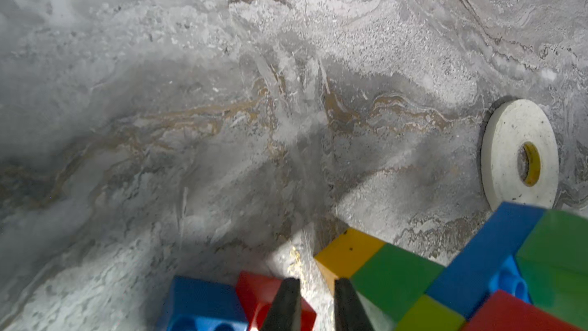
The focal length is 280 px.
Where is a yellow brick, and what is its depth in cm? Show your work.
Position in the image: (340, 260)
Edge pixels: (323, 275), (369, 235)
Apparent size = sqrt((369 - 323)**2 + (275 - 235)**2) = 61 px
Real size ~ 3.6 cm
Depth = focal length * real size / apparent size = 280 * 3.6 / 61 = 16.5 cm
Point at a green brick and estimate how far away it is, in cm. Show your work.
Position in the image: (395, 277)
Edge pixels: (373, 303), (413, 254)
Apparent size = sqrt((413 - 373)**2 + (303 - 254)**2) = 63 px
Real size ~ 3.1 cm
Depth = focal length * real size / apparent size = 280 * 3.1 / 63 = 13.8 cm
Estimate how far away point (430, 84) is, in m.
0.232
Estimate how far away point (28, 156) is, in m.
0.118
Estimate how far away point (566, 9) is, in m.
0.350
